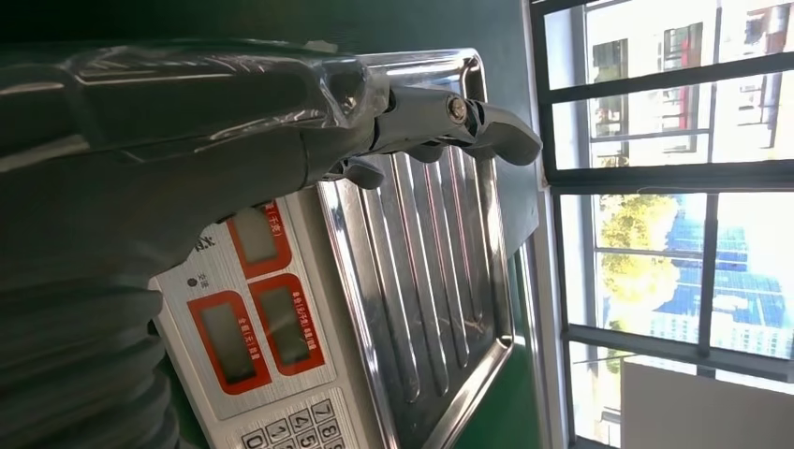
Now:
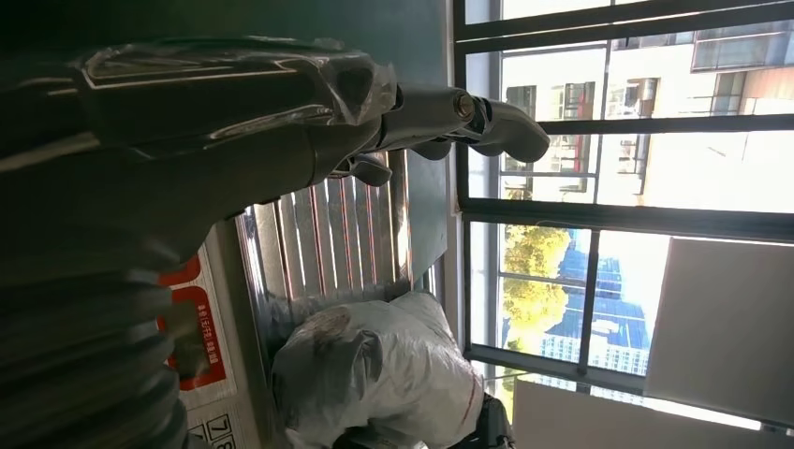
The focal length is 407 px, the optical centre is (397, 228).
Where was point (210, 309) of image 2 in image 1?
[304, 295]
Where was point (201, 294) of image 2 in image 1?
[295, 281]
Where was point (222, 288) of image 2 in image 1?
[314, 274]
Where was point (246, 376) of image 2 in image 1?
[344, 361]
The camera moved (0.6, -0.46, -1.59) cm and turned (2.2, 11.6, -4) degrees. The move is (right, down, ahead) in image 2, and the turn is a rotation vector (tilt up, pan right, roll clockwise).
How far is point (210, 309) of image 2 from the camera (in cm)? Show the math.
Same point in image 1: (304, 295)
Lens distortion: small
Without the rotation = (304, 295) rotated by (-2.2, -11.6, 4) degrees = (205, 306)
Shift in x = 205 - 210 = -5 px, too small to triangulate
Depth by eye ≈ 24.0 cm
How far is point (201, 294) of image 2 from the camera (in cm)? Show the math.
Same point in image 1: (295, 281)
Lens distortion: small
Without the rotation = (295, 281) rotated by (-2.2, -11.6, 4) degrees = (196, 291)
Shift in x = 196 - 201 = -5 px, too small to triangulate
Depth by eye ≈ 23.6 cm
